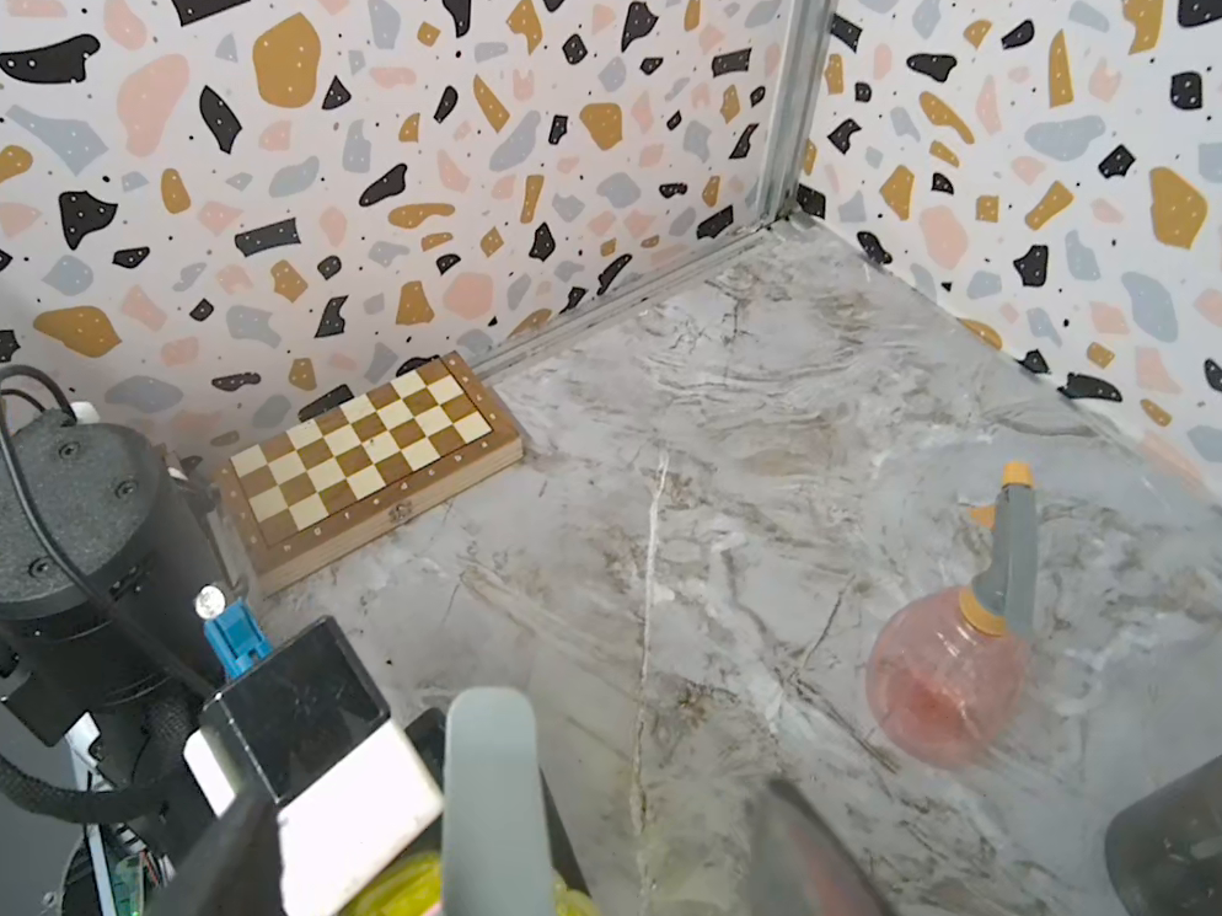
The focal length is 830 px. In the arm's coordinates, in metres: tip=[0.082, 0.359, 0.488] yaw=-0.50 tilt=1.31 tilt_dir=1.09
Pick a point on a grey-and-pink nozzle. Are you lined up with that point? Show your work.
Grey-and-pink nozzle: pixel (493, 848)
Spot straight below the gripper: (528, 869)
Offset right in the image ≈ -0.005 m
Offset up in the image ≈ 0.002 m
Image right, in the arm's axes = (cos(yaw), sin(yaw)) = (cos(-0.50), sin(-0.50)) = (0.878, -0.479)
Image up, in the arm's axes = (-sin(yaw), cos(yaw)) = (0.479, 0.878)
Move = offset right * image right + offset up * image up = -0.005 * (0.878, -0.479) + 0.002 * (0.479, 0.878) = (-0.003, 0.004) m
Target = tip + move = (0.082, 0.359) + (-0.003, 0.004) = (0.079, 0.363) m
Length of the move = sqrt((-0.003)^2 + 0.004^2) = 0.005 m
Lined up (within 0.02 m)? 0.005 < 0.02, so yes
